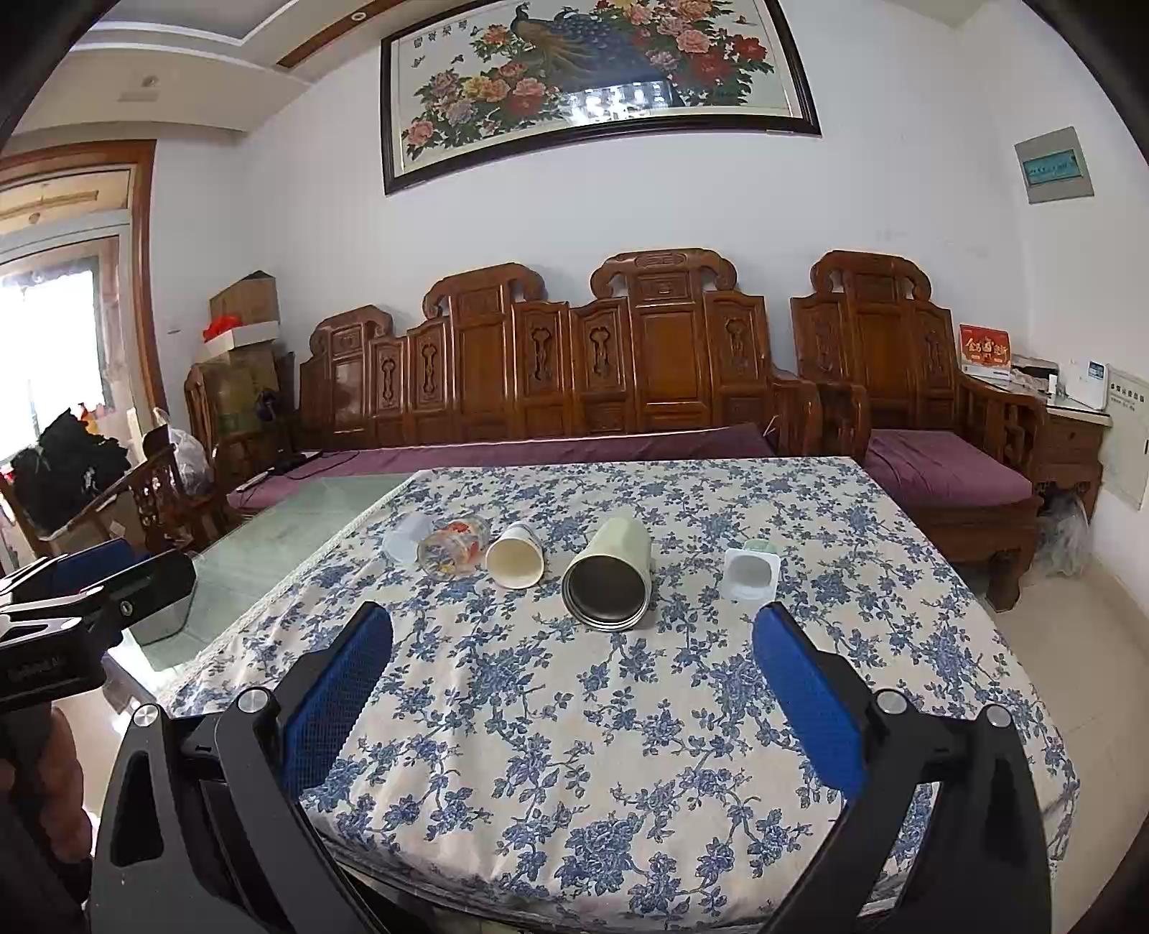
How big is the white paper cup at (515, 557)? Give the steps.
True size ~ 7.4 cm
Opposite edges: (499, 537), (535, 583)
Apparent size = sqrt((535 - 499)**2 + (583 - 537)**2) = 58 px
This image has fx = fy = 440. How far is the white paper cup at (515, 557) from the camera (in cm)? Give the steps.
Depth = focal length * true size / apparent size = 440 * 7.4 / 58 = 56.1 cm
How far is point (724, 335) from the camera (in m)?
1.421
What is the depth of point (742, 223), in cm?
132.3
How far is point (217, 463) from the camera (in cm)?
149.1
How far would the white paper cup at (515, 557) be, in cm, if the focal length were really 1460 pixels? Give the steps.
Depth = focal length * true size / apparent size = 1460 * 7.4 / 58 = 186.3 cm
